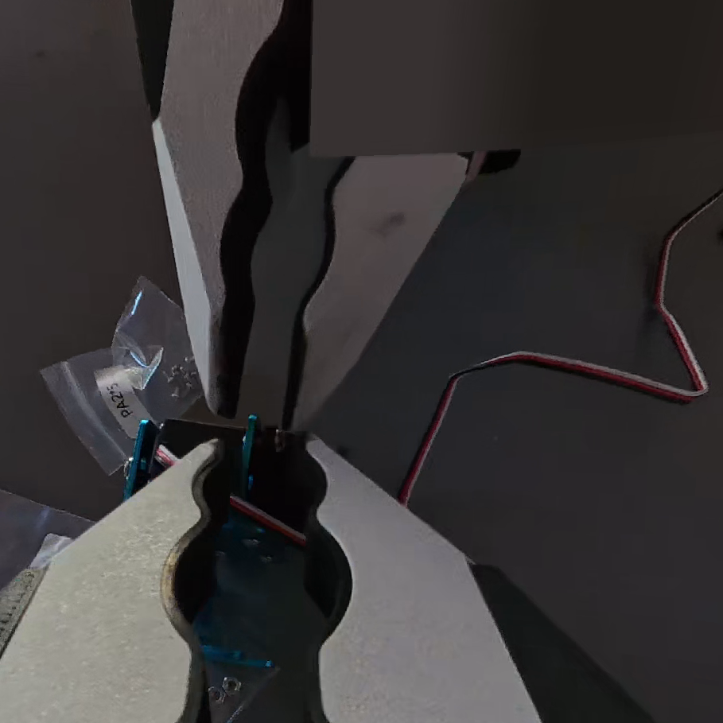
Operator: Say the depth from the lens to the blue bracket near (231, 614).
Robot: The depth is 18.2 cm.
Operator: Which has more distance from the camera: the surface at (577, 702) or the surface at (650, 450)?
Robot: The surface at (650, 450), I'd say.
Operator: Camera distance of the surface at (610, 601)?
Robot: About 18.6 cm.
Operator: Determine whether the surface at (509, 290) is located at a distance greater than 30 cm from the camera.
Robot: no
